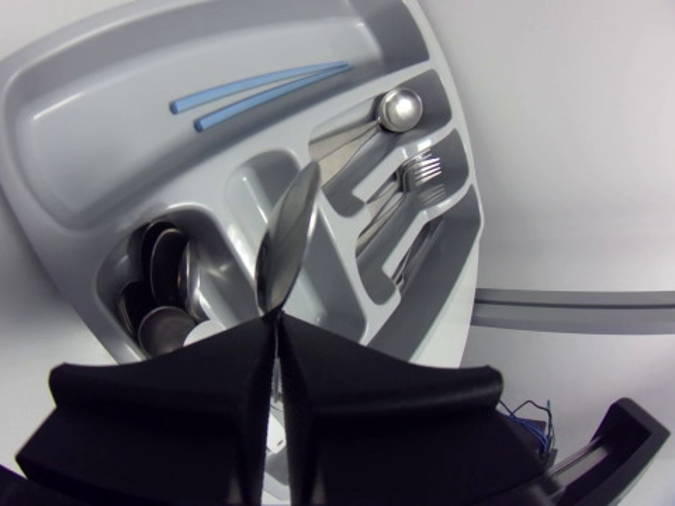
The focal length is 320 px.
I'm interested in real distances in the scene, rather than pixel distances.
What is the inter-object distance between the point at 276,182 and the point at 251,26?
0.116 metres

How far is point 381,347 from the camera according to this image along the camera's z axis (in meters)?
0.253

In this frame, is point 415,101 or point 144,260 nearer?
point 144,260

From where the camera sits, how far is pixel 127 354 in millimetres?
100

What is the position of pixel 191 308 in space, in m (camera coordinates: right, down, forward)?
(-0.064, 0.026, 0.132)

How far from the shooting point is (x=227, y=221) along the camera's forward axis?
12.7cm

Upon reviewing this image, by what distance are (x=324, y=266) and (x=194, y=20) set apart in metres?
0.156

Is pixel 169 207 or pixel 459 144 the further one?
pixel 459 144

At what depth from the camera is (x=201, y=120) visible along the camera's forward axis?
0.150 meters

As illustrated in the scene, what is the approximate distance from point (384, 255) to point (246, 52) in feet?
0.600

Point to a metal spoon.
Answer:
[291, 232]

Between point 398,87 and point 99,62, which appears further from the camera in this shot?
point 398,87

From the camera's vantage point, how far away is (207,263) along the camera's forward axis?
0.141 meters

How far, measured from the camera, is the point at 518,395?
910 mm

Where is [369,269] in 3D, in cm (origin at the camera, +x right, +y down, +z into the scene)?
(2.4, 1.2, 24.3)

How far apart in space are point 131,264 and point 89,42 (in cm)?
10.1

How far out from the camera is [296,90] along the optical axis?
8.00 inches

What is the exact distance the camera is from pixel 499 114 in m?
0.531
